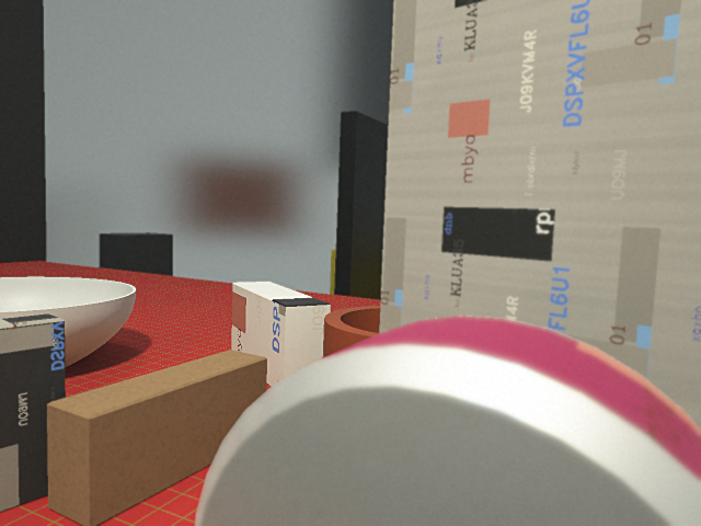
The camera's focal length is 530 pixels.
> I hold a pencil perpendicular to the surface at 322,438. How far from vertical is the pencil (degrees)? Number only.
90
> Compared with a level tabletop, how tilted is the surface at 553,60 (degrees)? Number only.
90
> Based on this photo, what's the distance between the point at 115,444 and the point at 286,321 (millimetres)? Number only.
127
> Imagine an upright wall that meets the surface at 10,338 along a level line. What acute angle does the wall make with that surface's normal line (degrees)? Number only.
90
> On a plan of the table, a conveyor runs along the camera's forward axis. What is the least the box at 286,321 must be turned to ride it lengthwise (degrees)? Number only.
29
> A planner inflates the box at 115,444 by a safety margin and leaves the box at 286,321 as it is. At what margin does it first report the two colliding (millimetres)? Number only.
45
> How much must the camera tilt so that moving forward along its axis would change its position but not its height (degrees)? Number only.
5
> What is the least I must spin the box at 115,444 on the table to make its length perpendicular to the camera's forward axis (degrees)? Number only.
60
